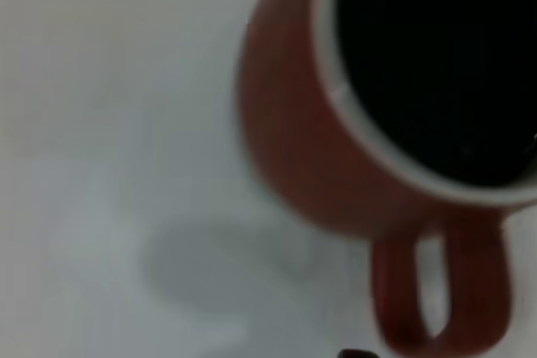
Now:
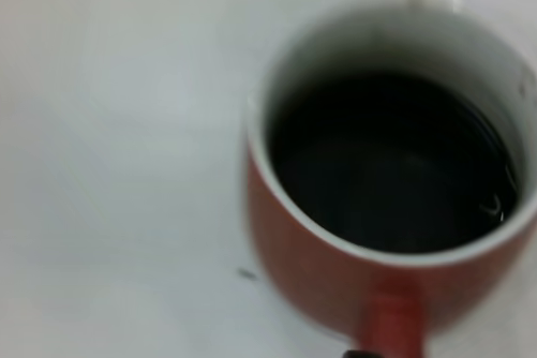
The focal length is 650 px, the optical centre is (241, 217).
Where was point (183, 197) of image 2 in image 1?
out of view
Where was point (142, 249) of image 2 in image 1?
out of view
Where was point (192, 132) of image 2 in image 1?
out of view
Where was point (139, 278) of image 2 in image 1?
out of view
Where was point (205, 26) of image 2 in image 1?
out of view
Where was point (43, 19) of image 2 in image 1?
out of view
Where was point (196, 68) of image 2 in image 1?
out of view
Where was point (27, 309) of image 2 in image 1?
out of view
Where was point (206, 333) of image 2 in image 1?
out of view
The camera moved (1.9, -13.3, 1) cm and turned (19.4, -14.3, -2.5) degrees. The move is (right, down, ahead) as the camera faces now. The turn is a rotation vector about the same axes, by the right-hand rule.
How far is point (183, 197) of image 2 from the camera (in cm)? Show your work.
In image 1: out of view, so can't triangulate
Estimated depth ≈ 28.5 cm
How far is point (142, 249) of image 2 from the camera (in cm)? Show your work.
In image 1: out of view, so can't triangulate
Estimated depth ≈ 28.0 cm
